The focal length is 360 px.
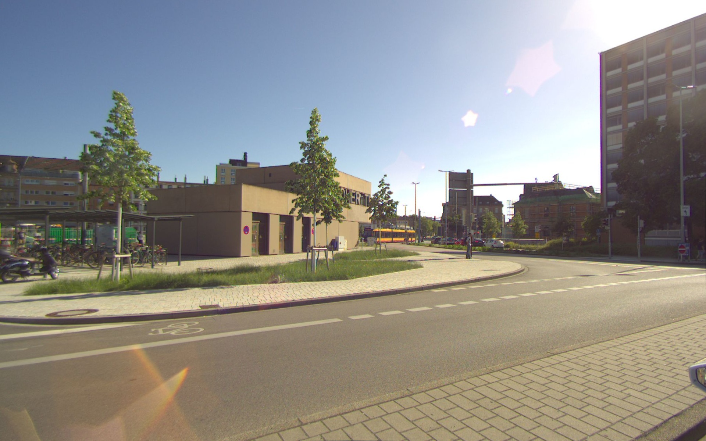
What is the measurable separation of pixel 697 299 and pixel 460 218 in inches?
739

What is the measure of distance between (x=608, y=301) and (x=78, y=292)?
12.5 m

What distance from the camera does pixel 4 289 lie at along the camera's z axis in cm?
1033

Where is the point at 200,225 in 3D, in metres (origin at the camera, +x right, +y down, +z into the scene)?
(-10.54, 0.14, 24.55)

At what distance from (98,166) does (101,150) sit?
87 cm

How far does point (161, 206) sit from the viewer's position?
85.7 feet

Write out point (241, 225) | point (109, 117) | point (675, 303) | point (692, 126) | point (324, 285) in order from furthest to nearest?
point (692, 126), point (241, 225), point (109, 117), point (324, 285), point (675, 303)

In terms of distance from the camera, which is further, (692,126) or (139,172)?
(692,126)

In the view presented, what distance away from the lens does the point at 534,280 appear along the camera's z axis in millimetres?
11159

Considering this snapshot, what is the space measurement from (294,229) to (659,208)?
43.6 m

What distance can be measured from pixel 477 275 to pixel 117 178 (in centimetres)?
1189

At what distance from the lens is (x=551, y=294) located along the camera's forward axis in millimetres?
8632

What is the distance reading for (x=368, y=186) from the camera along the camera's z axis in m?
43.0

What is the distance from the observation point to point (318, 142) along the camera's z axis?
1363 cm

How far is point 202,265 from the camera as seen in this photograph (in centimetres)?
1582

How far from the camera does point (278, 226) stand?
27.5 metres

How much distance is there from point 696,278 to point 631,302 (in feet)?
21.7

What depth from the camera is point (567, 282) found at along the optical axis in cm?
1082

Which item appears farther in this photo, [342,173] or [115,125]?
[342,173]

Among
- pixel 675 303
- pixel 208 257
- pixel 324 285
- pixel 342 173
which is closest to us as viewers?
pixel 675 303

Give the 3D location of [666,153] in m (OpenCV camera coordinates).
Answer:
(42.37, -9.09, 49.42)

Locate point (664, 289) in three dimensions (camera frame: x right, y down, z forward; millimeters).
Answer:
(7937, 1637, 9318)

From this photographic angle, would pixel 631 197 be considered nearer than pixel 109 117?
No
